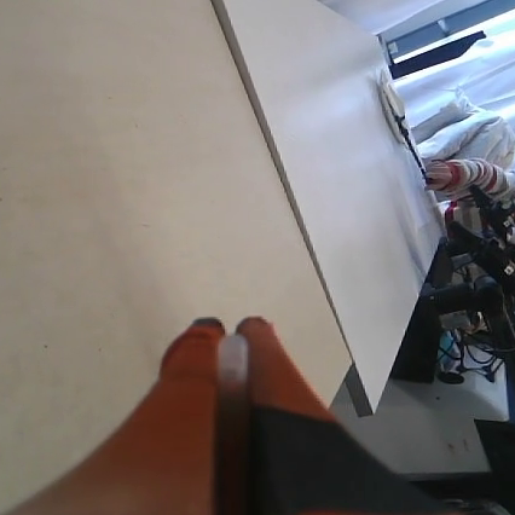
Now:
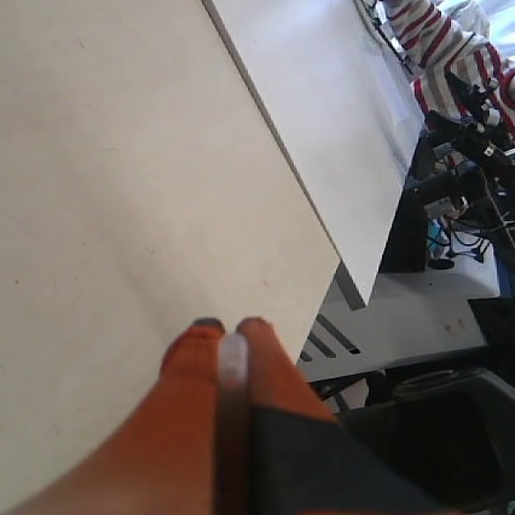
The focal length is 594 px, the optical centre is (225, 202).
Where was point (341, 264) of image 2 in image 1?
[352, 366]
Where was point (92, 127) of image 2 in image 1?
[134, 202]
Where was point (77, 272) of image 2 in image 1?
[102, 344]
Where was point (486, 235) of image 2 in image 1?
[499, 354]
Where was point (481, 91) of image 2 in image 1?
[505, 207]
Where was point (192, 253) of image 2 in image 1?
hidden
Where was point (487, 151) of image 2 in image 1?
[507, 270]
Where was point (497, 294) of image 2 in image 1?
[505, 418]
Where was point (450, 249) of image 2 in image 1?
[461, 364]
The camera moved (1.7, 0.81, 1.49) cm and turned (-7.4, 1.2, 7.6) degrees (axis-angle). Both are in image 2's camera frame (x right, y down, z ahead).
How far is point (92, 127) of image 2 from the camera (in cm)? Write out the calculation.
Match in image 1: (134, 202)
Lens distortion: small
With the camera's turn undone = (134, 202) rotated by (7.4, -1.2, -7.6) degrees = (116, 138)
Shift in x = 116 - 92 = 24 px
Pixels from centre = 116 - 225 = -109 px
Depth = (focal length * move right - pixels from centre * move ahead) / shift = (594 * 1.7 - (-109) * 1.49) / 24 = (1009.8 - (-162.41)) / 24 = 1172.21 / 24 = 48.8 cm
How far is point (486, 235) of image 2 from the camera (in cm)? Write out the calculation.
Match in image 1: (499, 354)
Lens distortion: small
With the camera's turn undone = (499, 354) rotated by (7.4, -1.2, -7.6) degrees = (491, 238)
Shift in x = 491 - 486 = 5 px, too small to triangulate
Depth: about 140.7 cm
